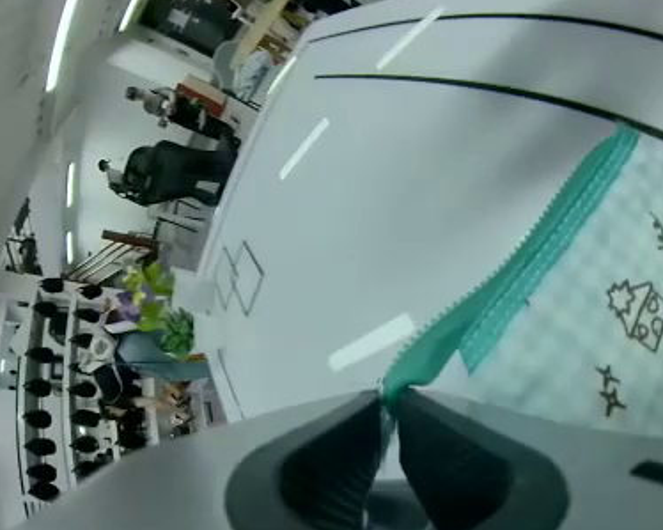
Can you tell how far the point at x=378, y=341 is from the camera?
18.6 cm
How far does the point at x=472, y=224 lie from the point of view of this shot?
14.2 cm
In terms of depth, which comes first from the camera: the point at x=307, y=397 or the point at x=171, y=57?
the point at x=307, y=397
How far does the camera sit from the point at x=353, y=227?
22.1 cm
